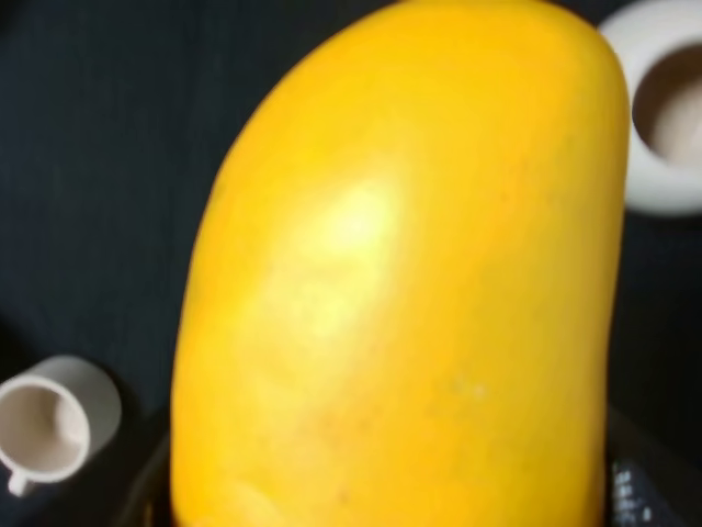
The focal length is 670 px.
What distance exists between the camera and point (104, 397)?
1.126 feet

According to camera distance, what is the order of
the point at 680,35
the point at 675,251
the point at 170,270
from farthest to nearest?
the point at 170,270 > the point at 675,251 > the point at 680,35

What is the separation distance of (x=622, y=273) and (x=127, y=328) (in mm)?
249

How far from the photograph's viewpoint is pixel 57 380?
32.9cm

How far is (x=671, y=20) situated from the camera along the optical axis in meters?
0.248

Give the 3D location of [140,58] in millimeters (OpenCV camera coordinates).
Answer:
(-102, -99, 325)

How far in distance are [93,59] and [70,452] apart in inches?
7.91

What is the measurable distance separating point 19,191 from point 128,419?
13.2 cm

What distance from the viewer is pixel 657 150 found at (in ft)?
0.888

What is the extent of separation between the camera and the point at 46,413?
361 mm

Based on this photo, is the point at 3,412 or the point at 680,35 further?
the point at 3,412

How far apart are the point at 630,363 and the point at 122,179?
0.266 metres

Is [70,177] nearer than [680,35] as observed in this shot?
No

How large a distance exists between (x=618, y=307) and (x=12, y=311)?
309 mm

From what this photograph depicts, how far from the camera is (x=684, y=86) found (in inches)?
10.55

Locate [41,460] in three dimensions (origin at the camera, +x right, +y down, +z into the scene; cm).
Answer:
(-15.9, 10.0, 34.4)

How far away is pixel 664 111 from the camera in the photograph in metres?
0.271

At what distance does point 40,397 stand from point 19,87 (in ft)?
0.523

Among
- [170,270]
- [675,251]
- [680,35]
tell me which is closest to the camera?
[680,35]

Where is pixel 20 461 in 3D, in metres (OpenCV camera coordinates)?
(-0.166, 0.098, 0.337)

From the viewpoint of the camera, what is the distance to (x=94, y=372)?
0.350m

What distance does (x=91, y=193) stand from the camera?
1.116 ft
